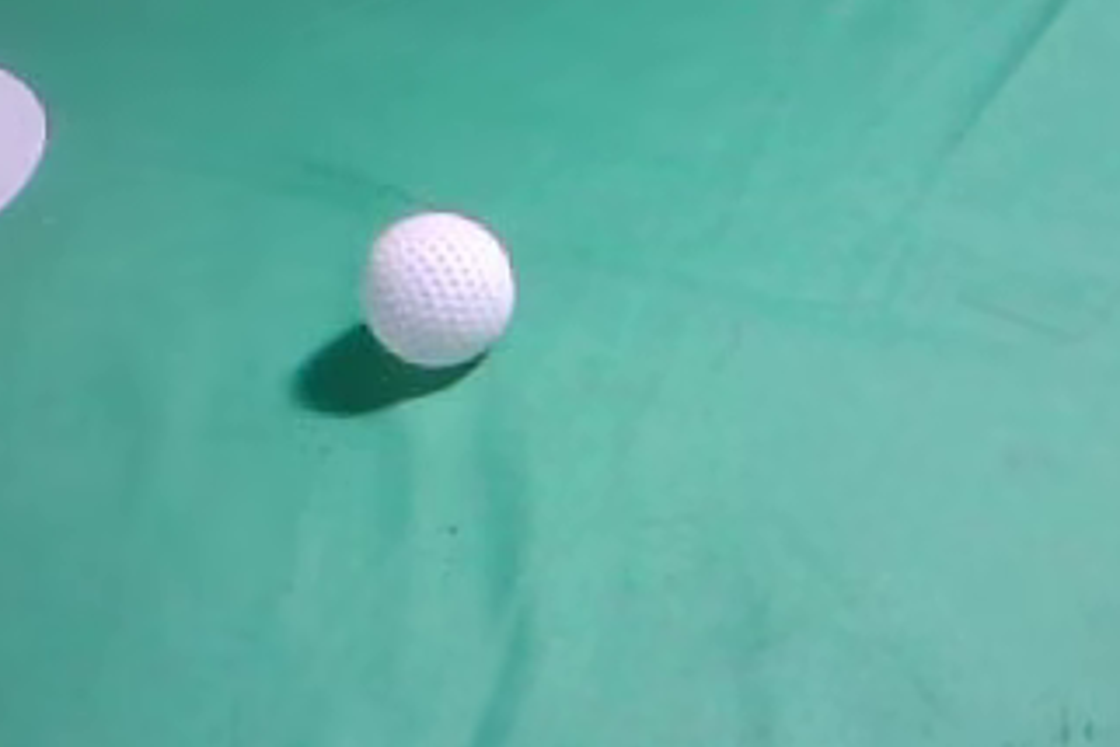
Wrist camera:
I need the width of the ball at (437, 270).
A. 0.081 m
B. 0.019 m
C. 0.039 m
C

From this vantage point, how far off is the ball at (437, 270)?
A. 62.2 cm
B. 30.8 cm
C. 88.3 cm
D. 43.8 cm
D

